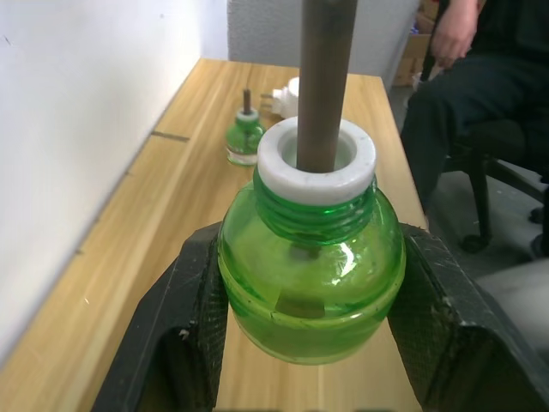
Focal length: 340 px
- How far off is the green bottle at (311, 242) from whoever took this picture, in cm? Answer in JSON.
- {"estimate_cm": 6.3}
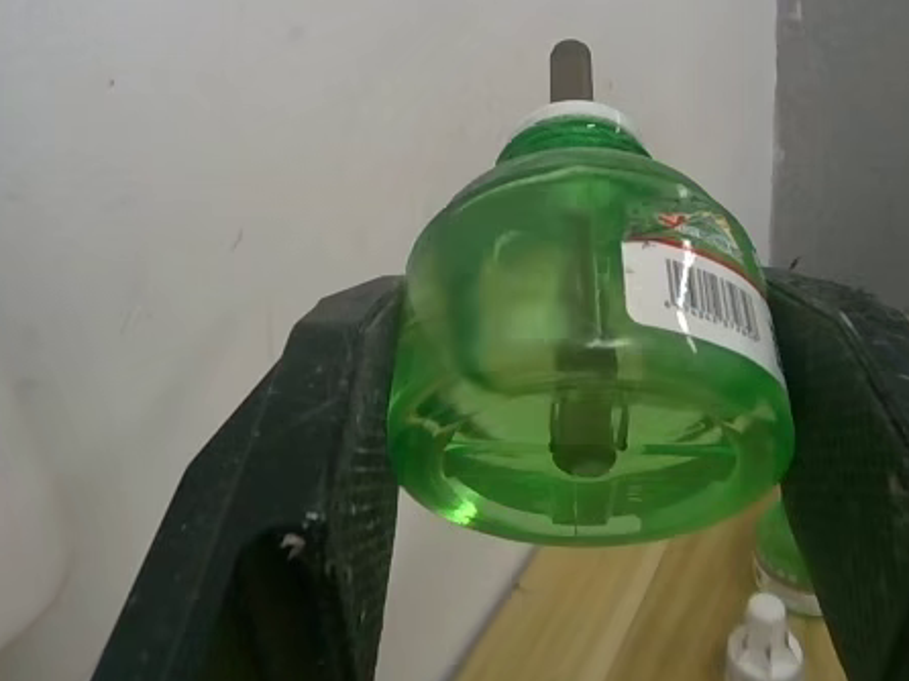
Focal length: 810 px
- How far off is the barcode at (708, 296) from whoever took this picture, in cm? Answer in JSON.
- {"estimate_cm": 7.7}
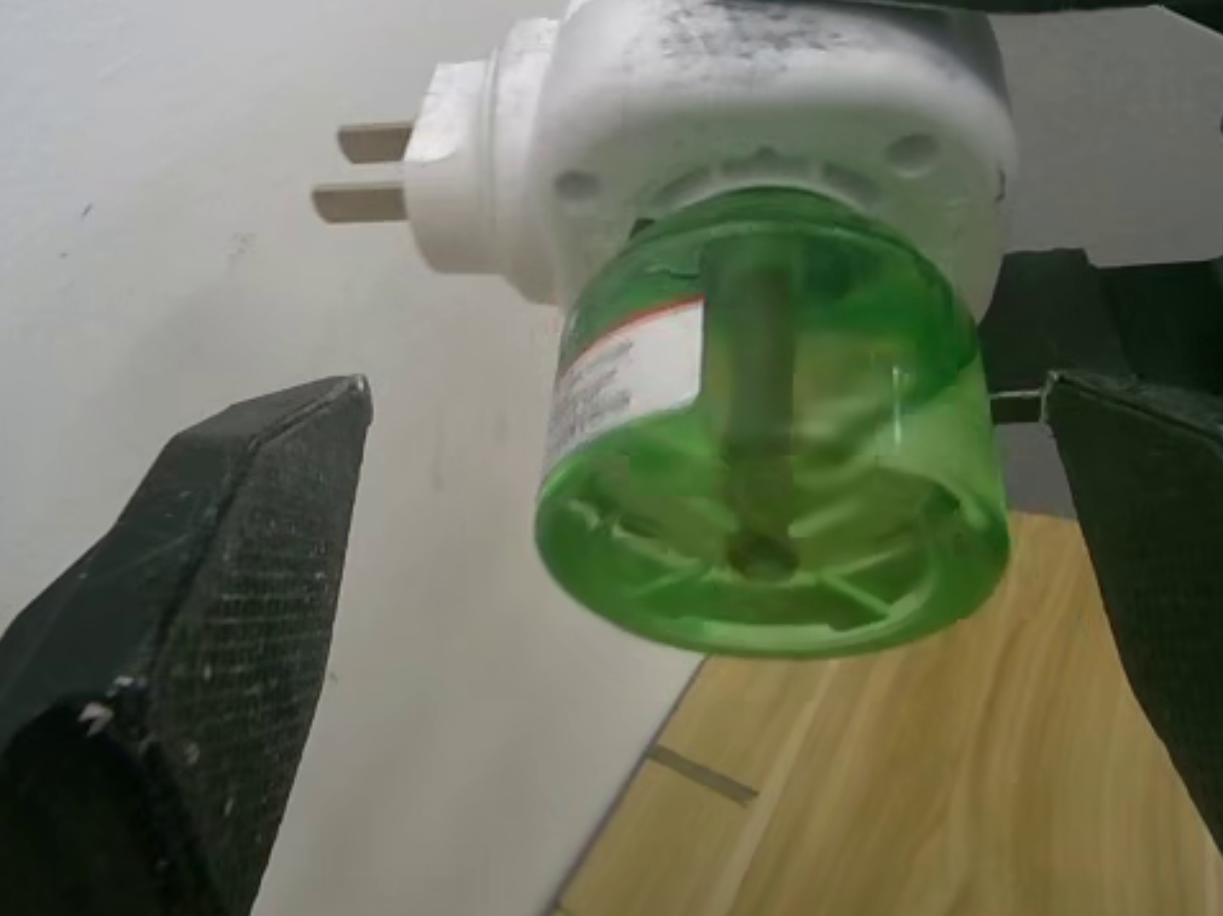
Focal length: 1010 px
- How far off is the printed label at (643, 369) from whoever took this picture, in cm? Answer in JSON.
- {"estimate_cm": 8.7}
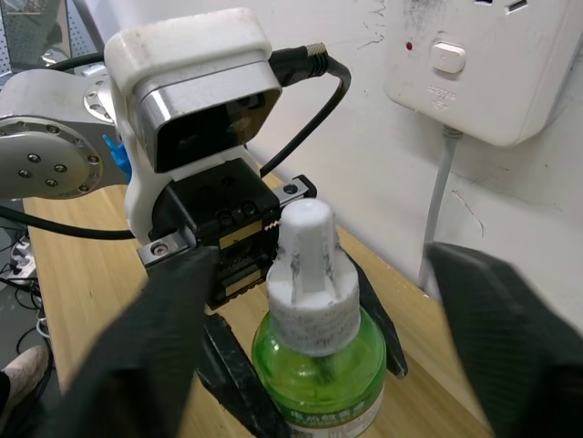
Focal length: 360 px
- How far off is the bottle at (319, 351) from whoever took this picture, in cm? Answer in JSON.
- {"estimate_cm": 10.4}
